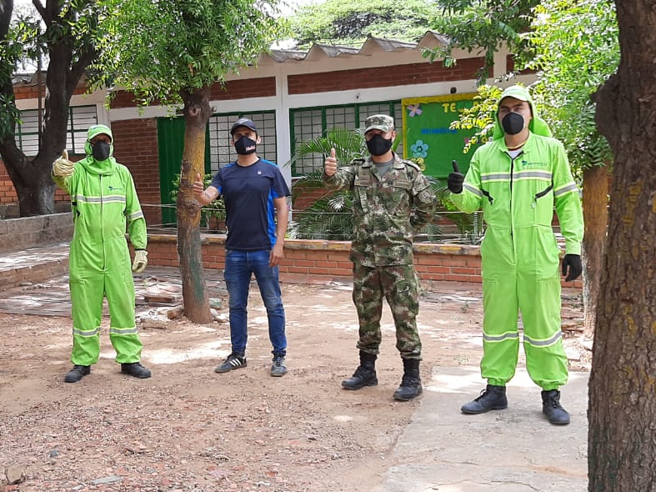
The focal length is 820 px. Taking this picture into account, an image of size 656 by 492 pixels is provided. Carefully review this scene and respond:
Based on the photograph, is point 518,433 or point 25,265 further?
point 25,265

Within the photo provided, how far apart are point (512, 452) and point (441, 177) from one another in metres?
9.19

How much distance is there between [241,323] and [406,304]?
1356 mm

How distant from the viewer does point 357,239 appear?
16.9 ft

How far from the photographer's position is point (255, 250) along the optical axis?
18.4 ft

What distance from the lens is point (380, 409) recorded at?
4842mm

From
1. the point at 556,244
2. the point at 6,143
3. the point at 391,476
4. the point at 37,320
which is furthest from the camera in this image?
the point at 6,143

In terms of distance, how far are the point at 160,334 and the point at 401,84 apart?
23.6 feet

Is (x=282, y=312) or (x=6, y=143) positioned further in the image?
(x=6, y=143)

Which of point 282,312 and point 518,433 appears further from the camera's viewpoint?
point 282,312

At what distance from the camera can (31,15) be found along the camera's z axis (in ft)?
47.8

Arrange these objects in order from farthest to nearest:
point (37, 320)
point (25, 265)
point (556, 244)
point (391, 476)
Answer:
point (25, 265) → point (37, 320) → point (556, 244) → point (391, 476)

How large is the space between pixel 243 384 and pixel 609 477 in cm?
309

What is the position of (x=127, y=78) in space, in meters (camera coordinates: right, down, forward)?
(-1.86, -1.55, 7.52)

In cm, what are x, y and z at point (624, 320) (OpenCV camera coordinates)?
(92, 23, 264)

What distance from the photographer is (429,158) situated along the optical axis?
13034mm

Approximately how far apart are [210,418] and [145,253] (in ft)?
5.87

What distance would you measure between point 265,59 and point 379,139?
8720mm

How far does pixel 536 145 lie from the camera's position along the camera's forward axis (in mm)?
4537

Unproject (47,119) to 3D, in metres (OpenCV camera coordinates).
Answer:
(-4.88, -2.20, 13.98)

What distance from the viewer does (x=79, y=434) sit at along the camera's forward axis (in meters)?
4.37

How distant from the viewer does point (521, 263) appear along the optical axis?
4.49m

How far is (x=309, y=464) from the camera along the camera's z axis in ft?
12.9
